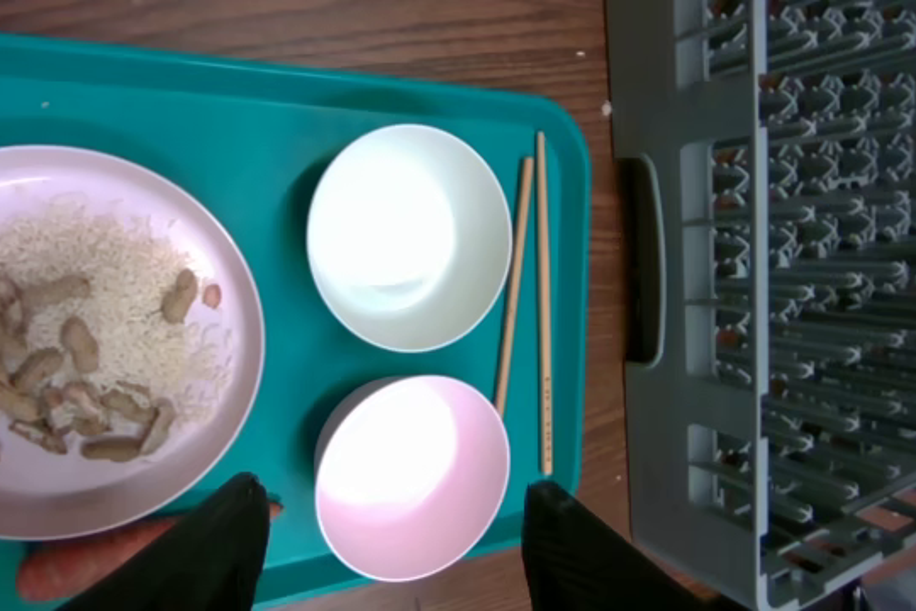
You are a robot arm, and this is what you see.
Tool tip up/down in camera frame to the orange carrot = Down
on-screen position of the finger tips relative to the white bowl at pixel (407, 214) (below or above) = Below
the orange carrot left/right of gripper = Left
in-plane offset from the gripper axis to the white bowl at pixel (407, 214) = Right: 0.7 centimetres / down: 2.5 centimetres
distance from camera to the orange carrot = 26.4 centimetres
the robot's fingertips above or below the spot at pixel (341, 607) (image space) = Above
